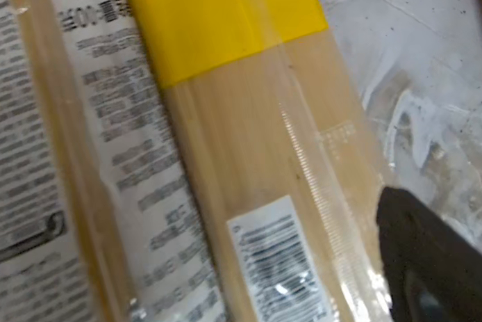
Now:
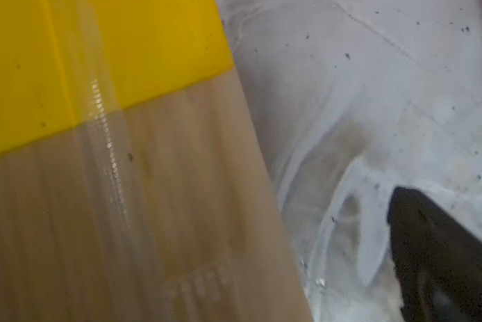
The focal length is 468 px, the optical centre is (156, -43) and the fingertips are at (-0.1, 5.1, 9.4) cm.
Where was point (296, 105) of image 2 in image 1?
[365, 58]
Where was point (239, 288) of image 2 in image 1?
[355, 138]
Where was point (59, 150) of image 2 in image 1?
[253, 64]
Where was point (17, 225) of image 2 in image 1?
[235, 103]
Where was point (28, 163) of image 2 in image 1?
[237, 71]
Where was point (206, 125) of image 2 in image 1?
[324, 54]
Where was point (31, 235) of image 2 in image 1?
[243, 108]
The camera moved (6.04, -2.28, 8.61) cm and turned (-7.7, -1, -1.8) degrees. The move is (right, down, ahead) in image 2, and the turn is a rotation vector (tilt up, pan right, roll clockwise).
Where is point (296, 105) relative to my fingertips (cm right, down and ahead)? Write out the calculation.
Same point in image 1: (365, 58)
Lens distortion: small
Corrected for the turn = (365, 58) rotated by (7.7, 1, 1.8) degrees = (368, 1)
Disparity in y = 1 - 105 = -104 px
Pixels from centre = 1 - (-43) = 44 px
Depth = (focal length × move down - pixels from centre × move ahead) / disparity = (468 × (-2.28) - 44 × 8.61) / (-104) = (-1067.04 - 378.84) / (-104) = -1445.88 / (-104) = 13.9 cm
Right of the camera ≈ 4.2 cm
Down from the camera ≈ 4.1 cm
From the fingertips = (right, down, depth) - fingertips = (4.2, 4.1, 13.9) - (-0.1, 5.1, 9.4) = (4.3, -1.0, 4.5) cm
Is that point where the fingertips would close? no
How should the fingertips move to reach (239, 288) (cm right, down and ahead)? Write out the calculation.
Same point in image 1: (355, 138)
Lens distortion: small
Corrected for the turn = (355, 138) rotated by (7.7, 1, 1.8) degrees = (351, 76)
Disparity in y = 76 - 288 = -212 px
Pixels from centre = 76 - (-43) = 119 px
Depth = (focal length × move down - pixels from centre × move ahead) / disparity = (468 × (-2.28) - 119 × 8.61) / (-212) = (-1067.04 - 1024.59) / (-212) = -2091.63 / (-212) = 9.9 cm
Right of the camera ≈ 1.8 cm
Down from the camera ≈ 6.5 cm
From the fingertips = (right, down, depth) - fingertips = (1.8, 6.5, 9.9) - (-0.1, 5.1, 9.4) = (1.9, 1.4, 0.5) cm
Is that point where the fingertips would close? maybe
